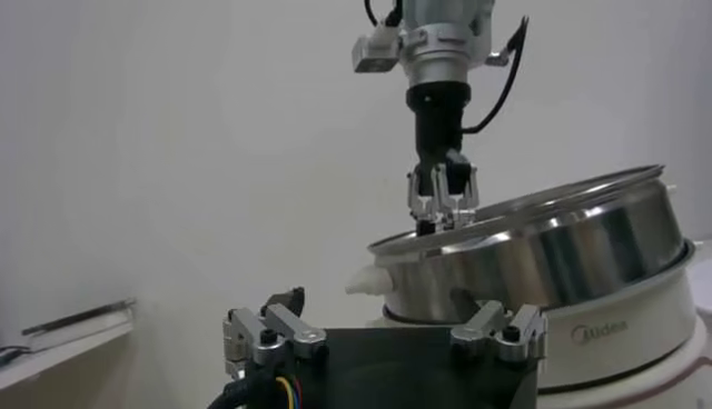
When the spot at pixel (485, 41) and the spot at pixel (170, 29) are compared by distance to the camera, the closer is the spot at pixel (485, 41).
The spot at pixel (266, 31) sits 686 millimetres from the camera.
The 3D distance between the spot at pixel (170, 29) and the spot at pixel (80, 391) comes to 702 millimetres.
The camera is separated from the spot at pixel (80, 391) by 683 millimetres.
